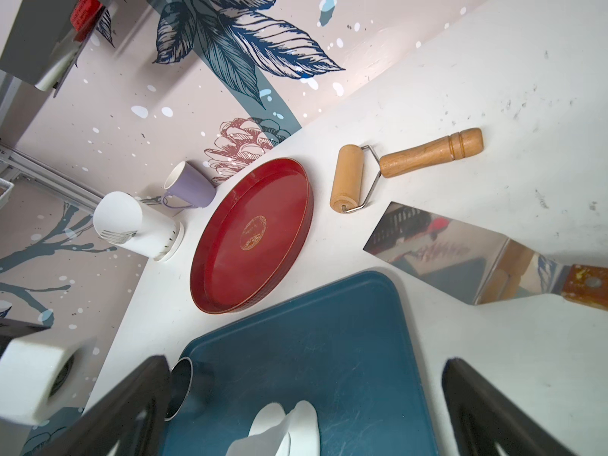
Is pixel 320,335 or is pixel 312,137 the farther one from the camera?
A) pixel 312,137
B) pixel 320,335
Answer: A) pixel 312,137
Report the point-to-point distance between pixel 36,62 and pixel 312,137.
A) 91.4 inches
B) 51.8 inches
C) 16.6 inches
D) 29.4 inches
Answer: C) 16.6 inches
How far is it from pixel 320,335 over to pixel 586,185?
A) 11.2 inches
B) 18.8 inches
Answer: A) 11.2 inches
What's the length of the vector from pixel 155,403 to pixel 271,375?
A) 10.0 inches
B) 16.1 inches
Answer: A) 10.0 inches
